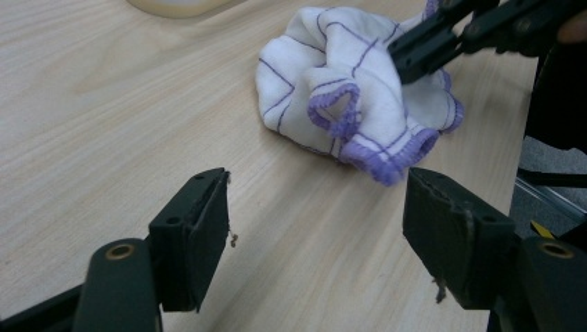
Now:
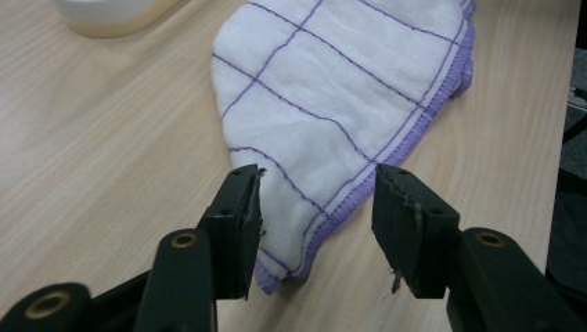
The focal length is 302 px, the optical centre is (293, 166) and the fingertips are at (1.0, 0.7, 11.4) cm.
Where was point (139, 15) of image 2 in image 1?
[194, 4]
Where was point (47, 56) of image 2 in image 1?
[102, 16]
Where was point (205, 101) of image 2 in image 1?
[246, 91]
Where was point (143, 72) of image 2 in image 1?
[191, 53]
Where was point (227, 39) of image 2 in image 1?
[275, 50]
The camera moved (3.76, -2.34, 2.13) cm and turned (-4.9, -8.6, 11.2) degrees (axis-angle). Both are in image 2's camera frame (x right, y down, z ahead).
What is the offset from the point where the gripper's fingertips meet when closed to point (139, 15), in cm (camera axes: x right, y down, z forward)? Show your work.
Same point in image 1: (194, 4)
Lens distortion: small
With the camera's turn undone = (194, 4) rotated by (4.9, 8.6, -11.2) degrees = (207, -4)
Disparity in x = 207 − 139 = 68 px
Pixels from centre = 207 − 293 = -86 px
Depth = (focal length × move right − pixels from centre × move ahead) ÷ disparity = (302 × 3.76 − (-86) × 2.13) ÷ 68 = (1135.52 − (-183.18)) ÷ 68 = 1318.7 ÷ 68 = 19.4 cm
Right of the camera ≈ -10.1 cm
Down from the camera ≈ -9.8 cm
Offset = (right, down, depth) − fingertips = (-10.1, -9.8, 19.4) − (1.0, 0.7, 11.4) = (-11.1, -10.5, 8.0) cm
Between the fingers? no
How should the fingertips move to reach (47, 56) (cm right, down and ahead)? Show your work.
Same point in image 1: (102, 16)
Lens distortion: small
With the camera's turn undone = (102, 16) rotated by (4.9, 8.6, -11.2) degrees = (128, 32)
Disparity in x = 128 − 47 = 81 px
Pixels from centre = 128 − 293 = -165 px
Depth = (focal length × move right − pixels from centre × move ahead) ÷ disparity = (302 × 3.76 − (-165) × 2.13) ÷ 81 = (1135.52 − (-351.45)) ÷ 81 = 1486.97 ÷ 81 = 18.4 cm
Right of the camera ≈ -15.2 cm
Down from the camera ≈ -6.8 cm
Offset = (right, down, depth) − fingertips = (-15.2, -6.8, 18.4) − (1.0, 0.7, 11.4) = (-16.2, -7.5, 7.0) cm
Between the fingers? no
